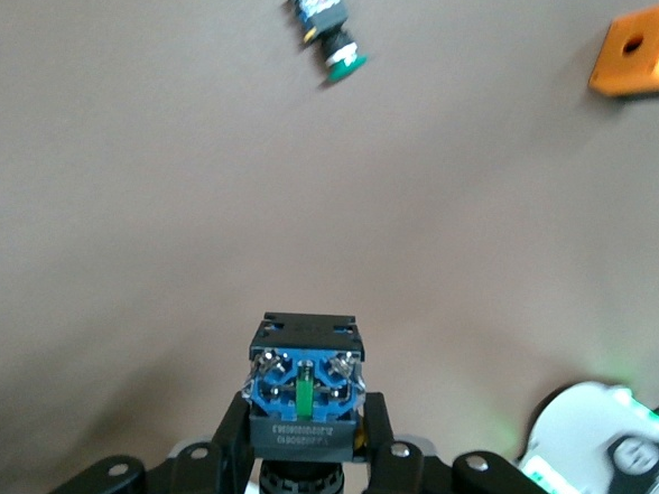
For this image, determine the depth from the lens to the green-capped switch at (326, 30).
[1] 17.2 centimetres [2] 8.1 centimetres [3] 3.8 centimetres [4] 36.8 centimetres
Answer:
[4]
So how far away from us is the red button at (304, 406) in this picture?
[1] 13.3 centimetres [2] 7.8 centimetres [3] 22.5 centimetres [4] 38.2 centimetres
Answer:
[1]
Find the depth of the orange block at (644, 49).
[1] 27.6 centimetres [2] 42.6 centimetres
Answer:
[2]
